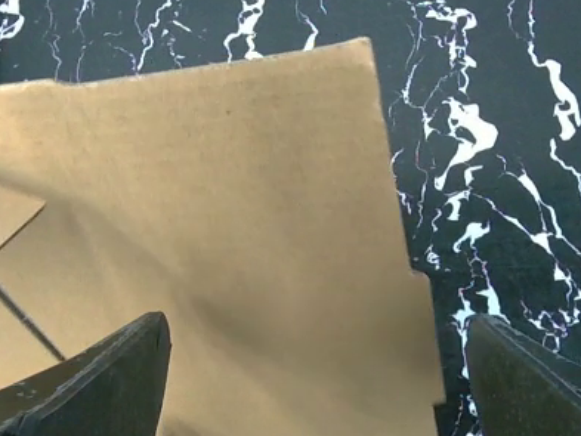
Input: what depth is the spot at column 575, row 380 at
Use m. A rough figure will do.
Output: Depth: 0.09m.
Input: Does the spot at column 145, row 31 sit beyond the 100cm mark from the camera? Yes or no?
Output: No
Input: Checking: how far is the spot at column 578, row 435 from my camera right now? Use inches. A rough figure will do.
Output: The camera is 3in from the spot at column 578, row 435.
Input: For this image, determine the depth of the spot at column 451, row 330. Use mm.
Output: Estimated at 288mm.
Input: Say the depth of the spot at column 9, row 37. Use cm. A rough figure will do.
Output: 44cm, roughly.
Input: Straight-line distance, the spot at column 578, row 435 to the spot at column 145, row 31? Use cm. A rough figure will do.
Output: ~40cm
